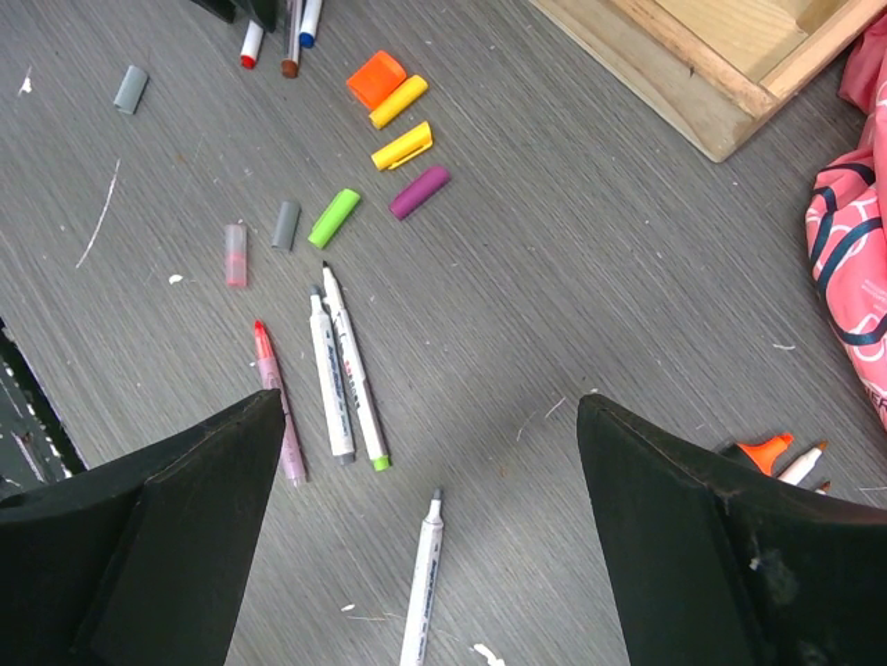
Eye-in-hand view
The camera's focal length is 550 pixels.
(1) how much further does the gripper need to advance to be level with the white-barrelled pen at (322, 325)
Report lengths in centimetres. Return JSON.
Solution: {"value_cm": 14.0}
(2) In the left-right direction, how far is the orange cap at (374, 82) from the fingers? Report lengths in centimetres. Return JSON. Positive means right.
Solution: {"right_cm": -3.7}
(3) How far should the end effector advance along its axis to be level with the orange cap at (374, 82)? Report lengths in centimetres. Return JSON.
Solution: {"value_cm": 26.5}
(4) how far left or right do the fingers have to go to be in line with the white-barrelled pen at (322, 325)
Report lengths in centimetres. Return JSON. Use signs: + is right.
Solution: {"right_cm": -6.8}
